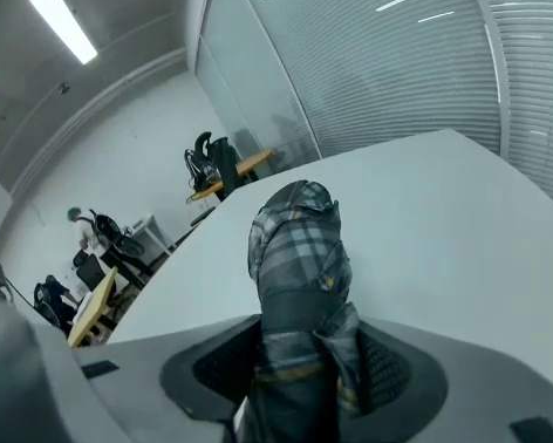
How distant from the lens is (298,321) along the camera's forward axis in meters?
0.081

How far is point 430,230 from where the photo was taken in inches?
7.58

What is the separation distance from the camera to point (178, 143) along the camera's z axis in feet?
7.980

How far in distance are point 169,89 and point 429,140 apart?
322.9 cm

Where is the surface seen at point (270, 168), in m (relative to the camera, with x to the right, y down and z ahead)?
(-0.087, -0.650, 2.127)

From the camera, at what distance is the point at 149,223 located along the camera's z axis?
2.445 metres

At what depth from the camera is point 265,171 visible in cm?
225.2

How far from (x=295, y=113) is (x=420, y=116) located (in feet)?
2.717

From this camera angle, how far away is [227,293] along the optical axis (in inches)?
12.06

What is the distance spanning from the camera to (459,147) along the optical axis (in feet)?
0.947

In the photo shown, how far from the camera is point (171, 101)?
7.277ft

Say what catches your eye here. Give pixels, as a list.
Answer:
- umbrella (299, 253)

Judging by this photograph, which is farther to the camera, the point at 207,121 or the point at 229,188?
the point at 207,121

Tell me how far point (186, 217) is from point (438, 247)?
3.093 m

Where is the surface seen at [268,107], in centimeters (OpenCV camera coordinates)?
(-8.7, -94.3, 133.2)

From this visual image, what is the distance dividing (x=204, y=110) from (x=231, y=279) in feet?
9.583

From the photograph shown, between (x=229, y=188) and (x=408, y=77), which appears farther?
(x=229, y=188)

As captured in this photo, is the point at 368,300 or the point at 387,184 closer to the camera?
the point at 368,300
